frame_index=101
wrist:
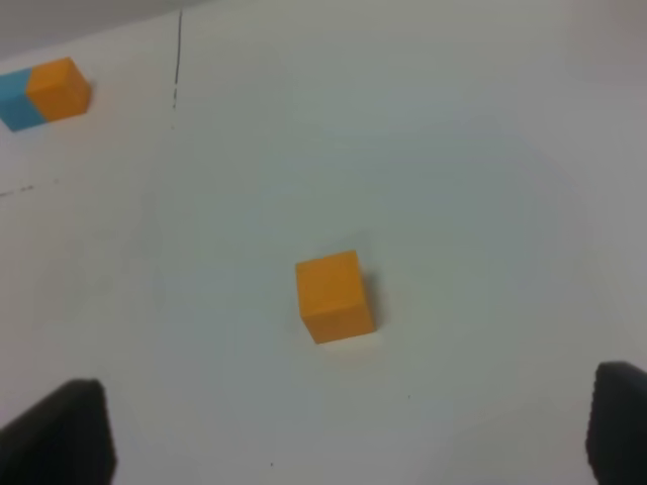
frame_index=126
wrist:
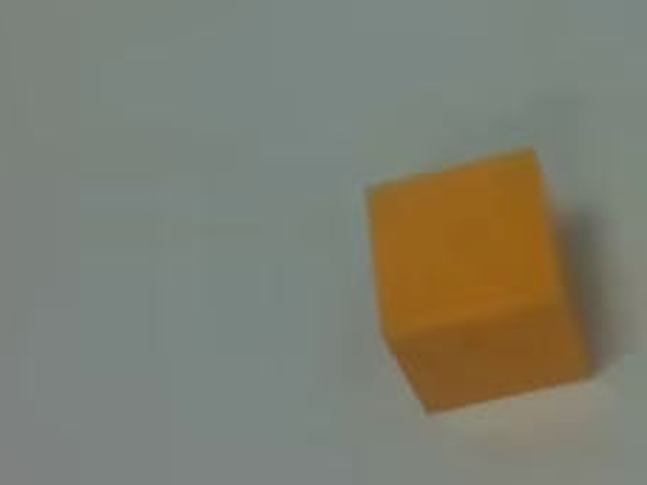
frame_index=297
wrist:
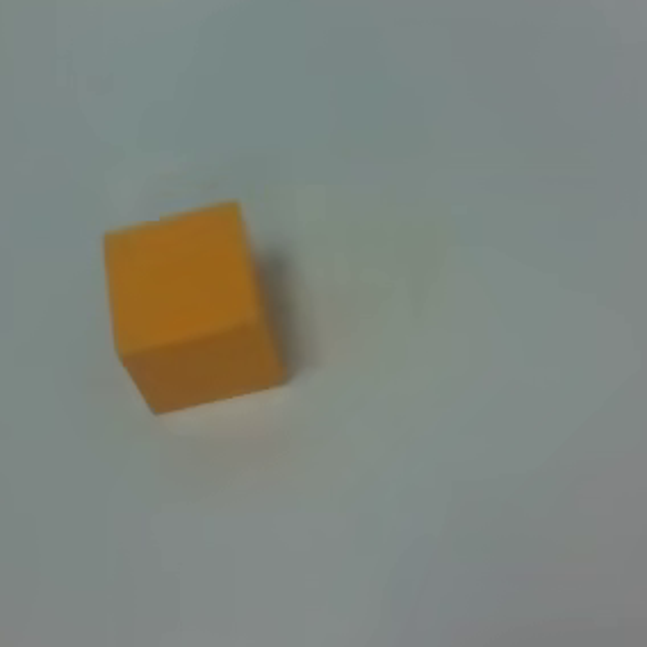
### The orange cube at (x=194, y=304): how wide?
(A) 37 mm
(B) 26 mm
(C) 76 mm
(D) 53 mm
(A)

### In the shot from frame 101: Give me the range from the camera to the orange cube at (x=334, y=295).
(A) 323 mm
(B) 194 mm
(A)

